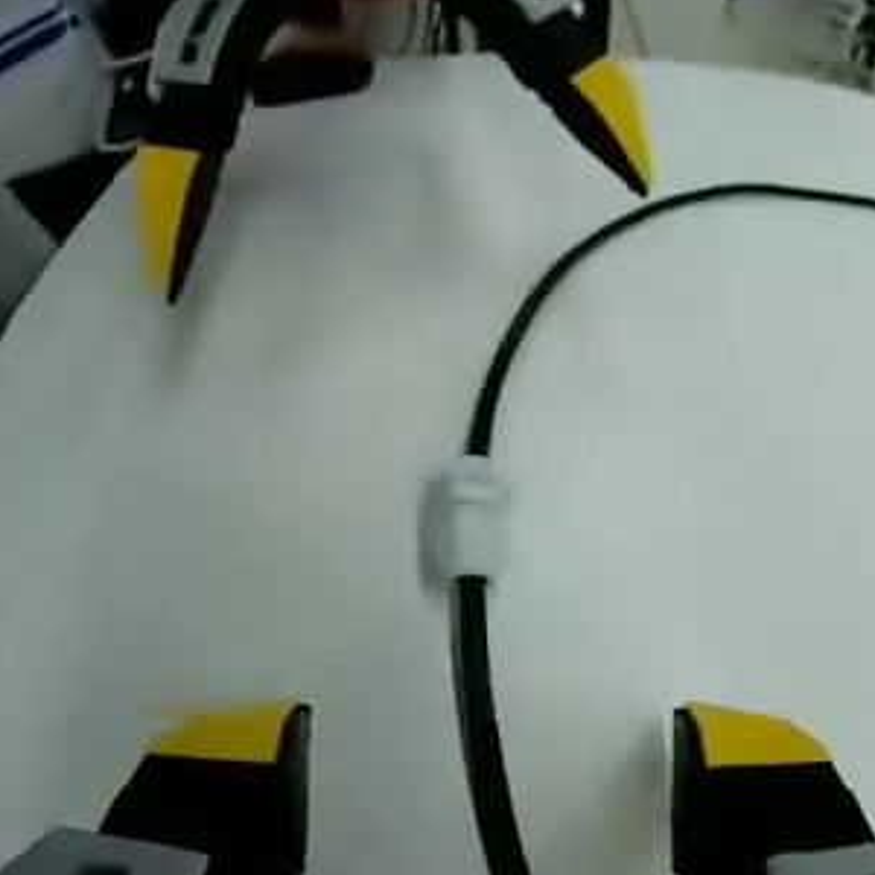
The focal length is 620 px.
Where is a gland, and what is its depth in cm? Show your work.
Pixel: (468, 520)
Opposite edges: (418, 525), (506, 525)
Size in pixels = 506 - 418 = 88 px
Physical size ~ 2.3 cm
Depth = focal length * physical size / size in pixels = 620 * 2.3 / 88 = 16.2 cm
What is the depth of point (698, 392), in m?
0.201
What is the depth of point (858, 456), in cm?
18.0
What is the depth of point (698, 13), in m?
1.584
